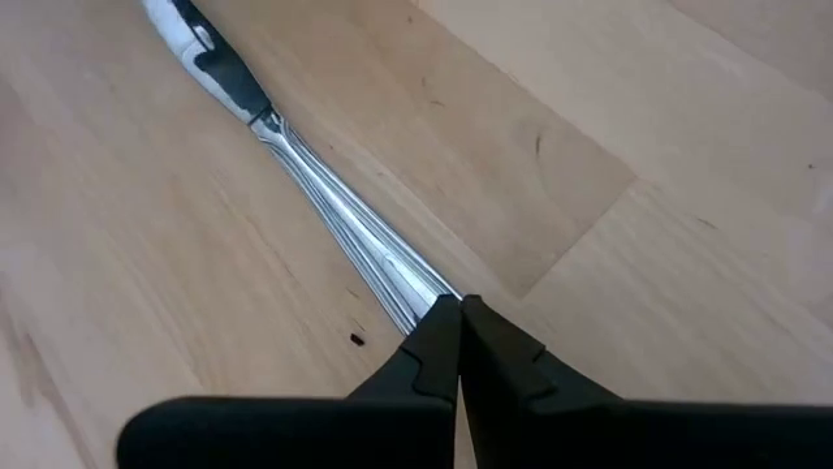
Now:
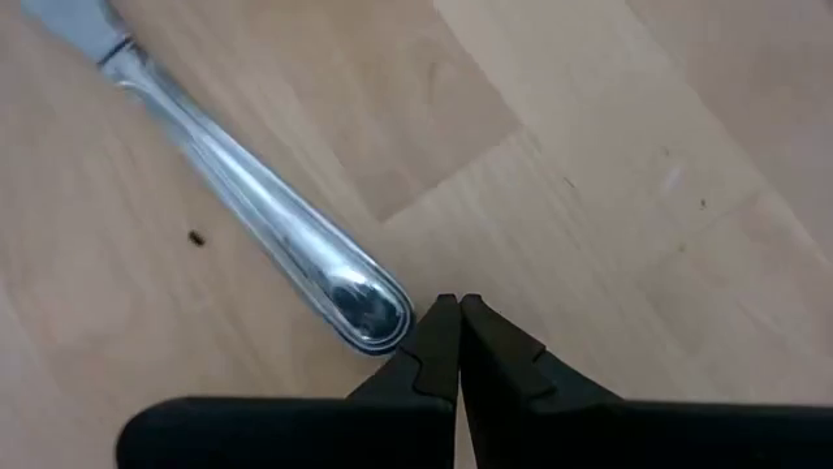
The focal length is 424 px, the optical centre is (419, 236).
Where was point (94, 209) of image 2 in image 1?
[269, 325]
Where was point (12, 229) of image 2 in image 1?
[211, 353]
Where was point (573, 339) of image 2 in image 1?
[754, 386]
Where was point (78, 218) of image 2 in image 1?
[258, 335]
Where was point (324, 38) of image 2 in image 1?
[432, 139]
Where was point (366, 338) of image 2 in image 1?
hidden
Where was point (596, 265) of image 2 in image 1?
[759, 301]
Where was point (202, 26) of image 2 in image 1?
[329, 154]
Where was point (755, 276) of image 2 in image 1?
out of view
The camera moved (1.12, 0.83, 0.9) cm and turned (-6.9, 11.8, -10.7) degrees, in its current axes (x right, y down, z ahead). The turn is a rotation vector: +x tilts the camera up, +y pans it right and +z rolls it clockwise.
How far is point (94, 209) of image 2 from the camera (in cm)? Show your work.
Match in image 1: (269, 325)
Lens distortion: small
With the camera's turn undone = (269, 325) rotated by (6.9, -11.8, 10.7) degrees = (154, 239)
Disparity in x = 154 − 94 = 60 px
Pixels from centre = 154 − 419 = -265 px
Depth = (focal length × move right − pixels from centre × move ahead) ÷ disparity = (424 × 1.12 − (-265) × 0.9) ÷ 60 = (474.88 − (-238.5)) ÷ 60 = 713.38 ÷ 60 = 11.9 cm
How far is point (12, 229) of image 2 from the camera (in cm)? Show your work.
Match in image 1: (211, 353)
Lens distortion: small
With the camera's turn undone = (211, 353) rotated by (6.9, -11.8, 10.7) degrees = (79, 258)
Disparity in x = 79 − 12 = 67 px
Pixels from centre = 79 − 419 = -340 px
Depth = (focal length × move right − pixels from centre × move ahead) ÷ disparity = (424 × 1.12 − (-340) × 0.9) ÷ 67 = (474.88 − (-306)) ÷ 67 = 780.88 ÷ 67 = 11.7 cm
